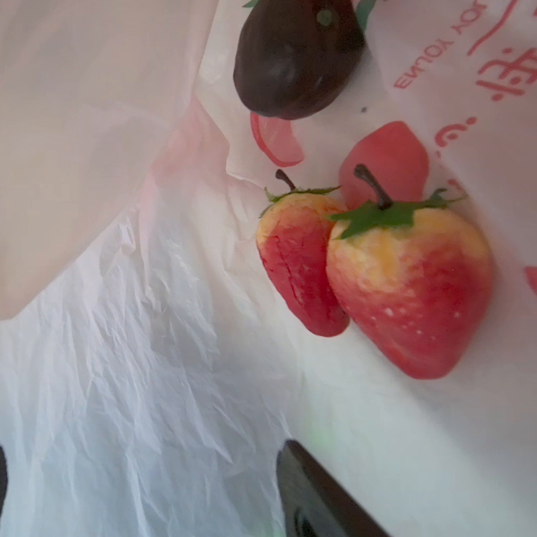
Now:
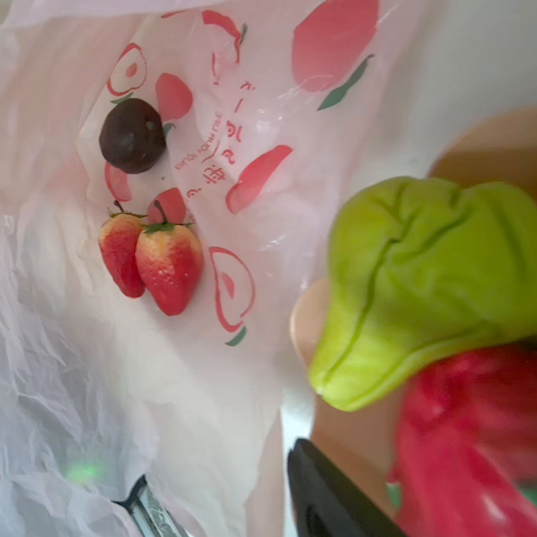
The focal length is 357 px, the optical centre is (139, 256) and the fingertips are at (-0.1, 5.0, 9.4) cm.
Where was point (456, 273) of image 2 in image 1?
out of view
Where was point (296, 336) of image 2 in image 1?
out of view
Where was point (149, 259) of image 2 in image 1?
[360, 287]
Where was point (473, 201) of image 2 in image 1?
out of view
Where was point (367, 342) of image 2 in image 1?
out of view
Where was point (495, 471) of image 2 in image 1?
out of view
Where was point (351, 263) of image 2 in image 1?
out of view
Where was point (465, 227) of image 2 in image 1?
out of view
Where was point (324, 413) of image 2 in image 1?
out of view
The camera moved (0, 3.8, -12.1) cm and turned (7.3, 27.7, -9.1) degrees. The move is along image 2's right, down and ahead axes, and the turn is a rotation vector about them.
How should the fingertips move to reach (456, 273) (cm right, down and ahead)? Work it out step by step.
Match in image 1: out of view, so can't triangulate
Estimated depth ≈ 11.2 cm
Right of the camera = (x - centre x) × depth / focal length = (456 - 139) × 11.2 / 357 = 9.9 cm
Down from the camera = (y - centre y) × depth / focal length = (273 - 256) × 11.2 / 357 = 0.5 cm
From the fingertips = (right, down, depth) - fingertips = (9.9, 0.5, 11.2) - (-0.1, 5.0, 9.4) = (10.0, -4.5, 1.8) cm
Is that point where the fingertips would close? no
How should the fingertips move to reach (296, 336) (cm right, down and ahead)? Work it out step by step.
Match in image 1: out of view, so can't triangulate
Estimated depth ≈ 18.0 cm
Right of the camera ≈ 7.9 cm
Down from the camera ≈ 3.8 cm
From the fingertips = (right, down, depth) - fingertips = (7.9, 3.8, 18.0) - (-0.1, 5.0, 9.4) = (8.0, -1.2, 8.6) cm
Is that point where the fingertips would close? no
